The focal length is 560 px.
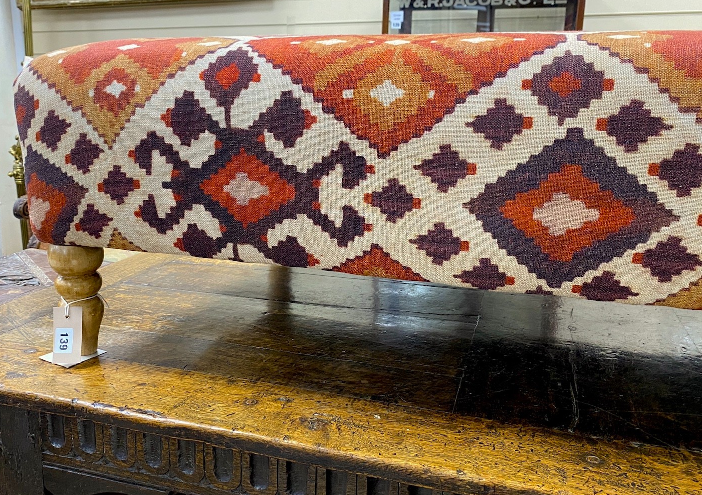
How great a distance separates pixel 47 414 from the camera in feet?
2.59

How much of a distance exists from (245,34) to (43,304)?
149 cm

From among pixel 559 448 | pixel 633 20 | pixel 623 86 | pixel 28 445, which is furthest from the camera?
pixel 633 20

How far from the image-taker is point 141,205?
707mm

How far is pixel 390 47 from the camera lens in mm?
600

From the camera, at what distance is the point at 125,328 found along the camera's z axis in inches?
38.4

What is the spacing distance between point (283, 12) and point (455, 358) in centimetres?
167

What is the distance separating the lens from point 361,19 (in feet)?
6.61

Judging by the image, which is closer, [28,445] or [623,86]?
[623,86]

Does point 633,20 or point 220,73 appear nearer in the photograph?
point 220,73

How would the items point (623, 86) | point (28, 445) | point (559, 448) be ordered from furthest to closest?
1. point (28, 445)
2. point (559, 448)
3. point (623, 86)

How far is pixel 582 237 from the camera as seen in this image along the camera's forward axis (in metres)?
0.57

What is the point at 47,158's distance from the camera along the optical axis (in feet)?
2.39

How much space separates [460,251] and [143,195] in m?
0.40

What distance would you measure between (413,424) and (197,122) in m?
0.45

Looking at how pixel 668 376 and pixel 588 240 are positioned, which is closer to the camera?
pixel 588 240

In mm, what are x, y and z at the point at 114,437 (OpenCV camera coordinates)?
(-321, 259, 758)

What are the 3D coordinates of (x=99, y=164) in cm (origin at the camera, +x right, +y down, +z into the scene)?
(-32, -11, 71)

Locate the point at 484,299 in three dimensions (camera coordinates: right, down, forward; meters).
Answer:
(0.29, 0.11, 1.22)

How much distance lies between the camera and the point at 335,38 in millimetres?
639

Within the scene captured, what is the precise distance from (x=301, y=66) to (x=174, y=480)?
56 cm

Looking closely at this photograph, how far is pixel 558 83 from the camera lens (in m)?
0.54

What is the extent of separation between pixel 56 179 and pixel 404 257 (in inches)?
18.5
